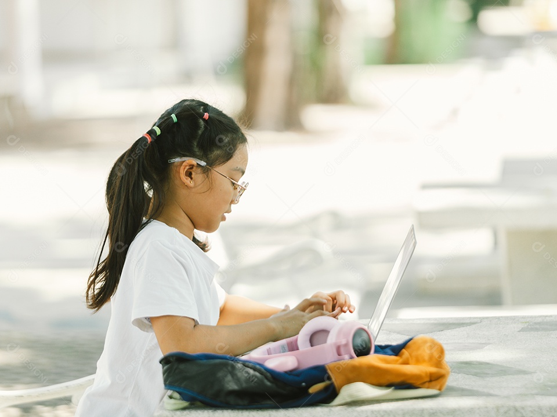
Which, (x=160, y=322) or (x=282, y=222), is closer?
(x=160, y=322)

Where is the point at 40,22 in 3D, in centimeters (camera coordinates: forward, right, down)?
(3932, -582, -456)

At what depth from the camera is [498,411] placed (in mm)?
2650

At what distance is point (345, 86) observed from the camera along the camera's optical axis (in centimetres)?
2852

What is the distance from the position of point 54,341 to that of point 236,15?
28386 mm

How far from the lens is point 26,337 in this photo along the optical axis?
30.8 ft

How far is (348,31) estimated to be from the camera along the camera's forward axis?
25.3 metres

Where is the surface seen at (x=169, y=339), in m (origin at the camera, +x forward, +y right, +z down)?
(2.95, -0.20, 0.24)

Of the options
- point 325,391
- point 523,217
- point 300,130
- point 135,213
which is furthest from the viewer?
point 300,130

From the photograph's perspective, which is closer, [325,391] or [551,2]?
[325,391]

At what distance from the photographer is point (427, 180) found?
57.4ft

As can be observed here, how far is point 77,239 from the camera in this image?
566 inches

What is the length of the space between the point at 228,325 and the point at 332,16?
849 inches

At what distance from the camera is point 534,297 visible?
28.9ft

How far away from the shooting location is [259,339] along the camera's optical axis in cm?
311

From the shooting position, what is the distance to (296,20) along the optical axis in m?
25.1

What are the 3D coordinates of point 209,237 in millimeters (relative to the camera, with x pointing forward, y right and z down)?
(7674, -328, 140)

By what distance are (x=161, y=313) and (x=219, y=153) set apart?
595 millimetres

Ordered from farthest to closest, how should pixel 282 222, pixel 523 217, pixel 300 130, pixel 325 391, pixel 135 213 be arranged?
pixel 300 130 > pixel 282 222 > pixel 523 217 > pixel 135 213 > pixel 325 391

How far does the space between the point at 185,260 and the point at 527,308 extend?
5.07m

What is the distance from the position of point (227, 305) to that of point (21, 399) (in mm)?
887

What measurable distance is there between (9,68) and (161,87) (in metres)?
6.18

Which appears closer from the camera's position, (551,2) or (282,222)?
(282,222)
